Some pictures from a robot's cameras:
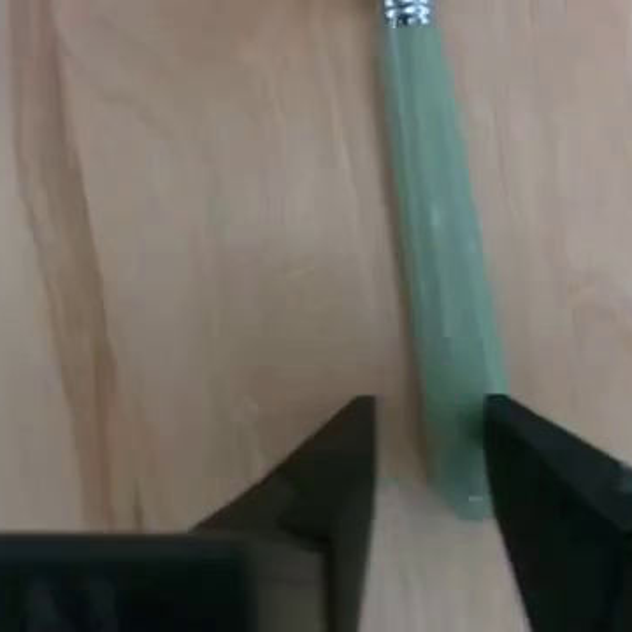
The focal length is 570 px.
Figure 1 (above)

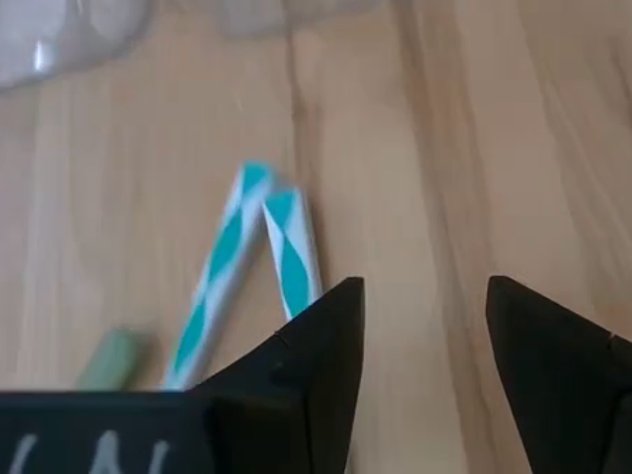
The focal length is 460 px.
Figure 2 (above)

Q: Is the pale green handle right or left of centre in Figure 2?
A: Left
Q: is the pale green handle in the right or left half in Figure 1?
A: Right
